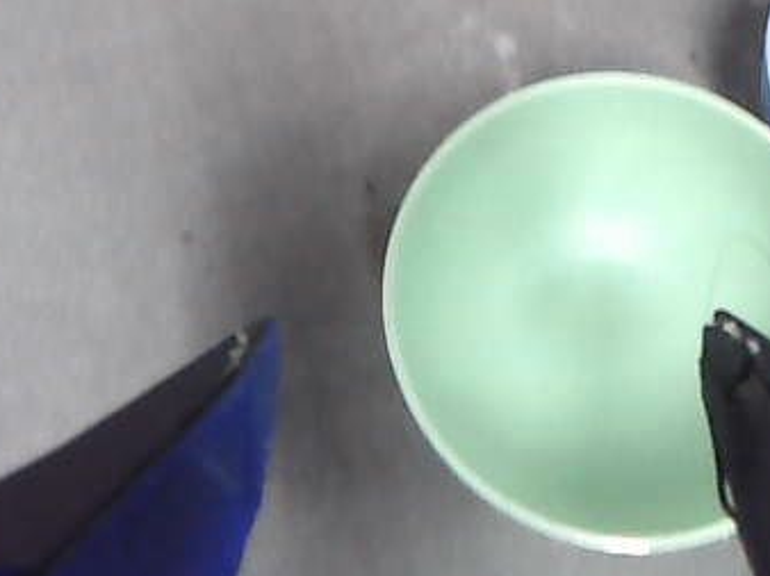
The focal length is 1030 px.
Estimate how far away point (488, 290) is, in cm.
38.4
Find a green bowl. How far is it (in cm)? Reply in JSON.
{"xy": [625, 303], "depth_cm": 39.2}
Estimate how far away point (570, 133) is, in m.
0.37
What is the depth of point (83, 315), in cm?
40.2
